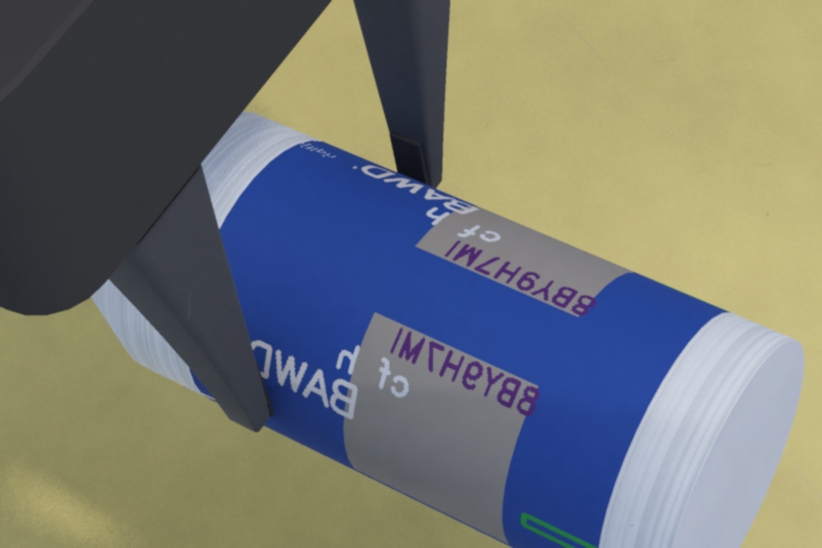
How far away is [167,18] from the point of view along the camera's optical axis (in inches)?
13.20

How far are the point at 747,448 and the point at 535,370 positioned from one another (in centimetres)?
4.9

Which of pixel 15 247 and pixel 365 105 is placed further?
pixel 365 105

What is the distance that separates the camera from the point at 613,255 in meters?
0.58

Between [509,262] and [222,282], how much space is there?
67mm

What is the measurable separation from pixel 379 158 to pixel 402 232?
0.16 m

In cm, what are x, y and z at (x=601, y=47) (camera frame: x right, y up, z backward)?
(5.6, 6.7, -60.8)

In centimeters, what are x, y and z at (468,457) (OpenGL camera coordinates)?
(1.2, -3.8, -42.5)

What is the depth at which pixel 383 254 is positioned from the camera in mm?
437

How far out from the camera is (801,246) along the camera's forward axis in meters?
0.59

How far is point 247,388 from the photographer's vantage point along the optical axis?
0.43m

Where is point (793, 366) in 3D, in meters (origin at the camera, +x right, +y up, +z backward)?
(0.081, -0.019, -0.437)

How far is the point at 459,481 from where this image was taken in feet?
1.41

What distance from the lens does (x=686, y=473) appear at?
403mm

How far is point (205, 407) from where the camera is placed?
0.57 metres

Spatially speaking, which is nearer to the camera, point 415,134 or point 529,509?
point 529,509

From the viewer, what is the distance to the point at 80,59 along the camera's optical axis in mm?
319

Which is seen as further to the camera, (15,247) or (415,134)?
(415,134)

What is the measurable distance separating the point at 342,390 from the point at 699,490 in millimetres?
79

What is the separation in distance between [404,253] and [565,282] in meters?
0.04

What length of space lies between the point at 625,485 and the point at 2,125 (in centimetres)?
15.6

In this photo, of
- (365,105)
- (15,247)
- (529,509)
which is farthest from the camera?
(365,105)

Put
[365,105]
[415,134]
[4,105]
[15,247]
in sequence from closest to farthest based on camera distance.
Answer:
[4,105] < [15,247] < [415,134] < [365,105]
